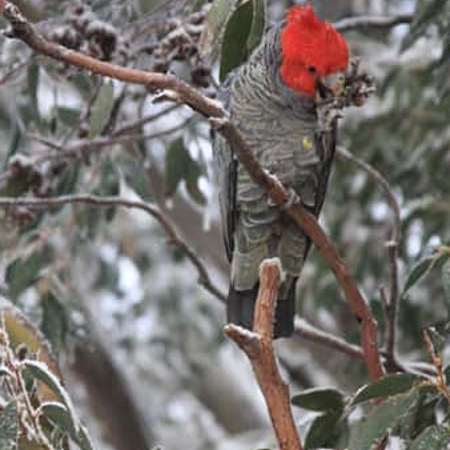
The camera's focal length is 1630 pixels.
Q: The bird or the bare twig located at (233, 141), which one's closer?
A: bare twig
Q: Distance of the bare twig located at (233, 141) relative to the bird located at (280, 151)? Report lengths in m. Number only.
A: 0.35
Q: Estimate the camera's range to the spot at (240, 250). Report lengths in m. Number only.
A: 1.82
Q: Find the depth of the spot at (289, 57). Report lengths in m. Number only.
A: 1.63
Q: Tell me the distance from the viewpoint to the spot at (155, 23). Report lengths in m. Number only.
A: 1.86
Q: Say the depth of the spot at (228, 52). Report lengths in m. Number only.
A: 1.60
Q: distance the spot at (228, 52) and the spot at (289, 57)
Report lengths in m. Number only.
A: 0.07
